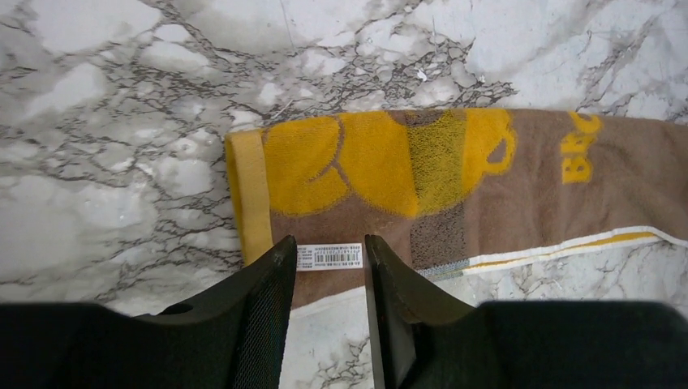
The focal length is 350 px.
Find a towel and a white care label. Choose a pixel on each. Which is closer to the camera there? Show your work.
Towel: pixel (491, 188), depth ~ 27.2 cm
White care label: pixel (319, 257), depth ~ 22.5 cm
Compare the depths: 22.5 < 27.2
Closer: white care label
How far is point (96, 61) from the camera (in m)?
0.185
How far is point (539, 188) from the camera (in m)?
0.292
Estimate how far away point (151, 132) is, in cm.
19.6
